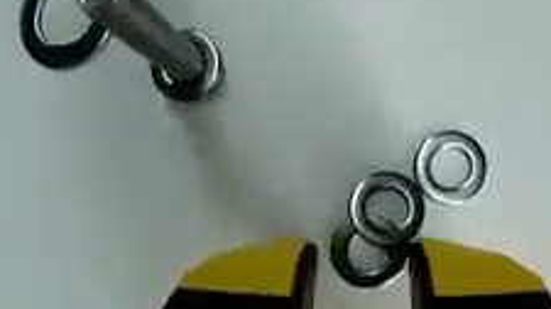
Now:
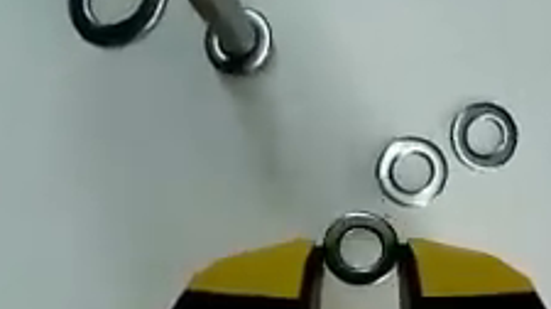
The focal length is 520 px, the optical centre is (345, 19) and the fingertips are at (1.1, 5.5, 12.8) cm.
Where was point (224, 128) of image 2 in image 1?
[171, 155]
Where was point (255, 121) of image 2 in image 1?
[204, 147]
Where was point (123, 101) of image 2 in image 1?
[75, 125]
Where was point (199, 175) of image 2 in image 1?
[149, 202]
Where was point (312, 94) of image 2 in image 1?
[268, 114]
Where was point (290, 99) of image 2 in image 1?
[243, 122]
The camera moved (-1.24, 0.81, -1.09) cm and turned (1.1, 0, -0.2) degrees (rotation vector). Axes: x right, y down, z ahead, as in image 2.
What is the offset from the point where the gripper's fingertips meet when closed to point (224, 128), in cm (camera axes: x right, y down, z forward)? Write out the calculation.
Match in image 1: (171, 155)
Lens distortion: too large to triangulate
Estimated depth ≈ 14.0 cm
Right of the camera ≈ -3.4 cm
Down from the camera ≈ 3.1 cm
From the fingertips = (right, down, depth) − fingertips = (-3.4, 3.1, 14.0) − (1.1, 5.5, 12.8) = (-4.5, -2.4, 1.2) cm
Would the fingertips close on that exact spot? no
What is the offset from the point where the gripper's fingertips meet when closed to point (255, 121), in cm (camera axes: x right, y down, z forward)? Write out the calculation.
Match in image 1: (204, 147)
Lens distortion: too large to triangulate
Estimated depth ≈ 14.1 cm
Right of the camera = (x − centre x) × depth / focal length = (255 − 345) × 14.1 / 520 = -2.4 cm
Down from the camera = (y − centre y) × depth / focal length = (121 − 19) × 14.1 / 520 = 2.8 cm
From the fingertips = (right, down, depth) − fingertips = (-2.4, 2.8, 14.1) − (1.1, 5.5, 12.8) = (-3.5, -2.7, 1.3) cm
Would the fingertips close on that exact spot? no
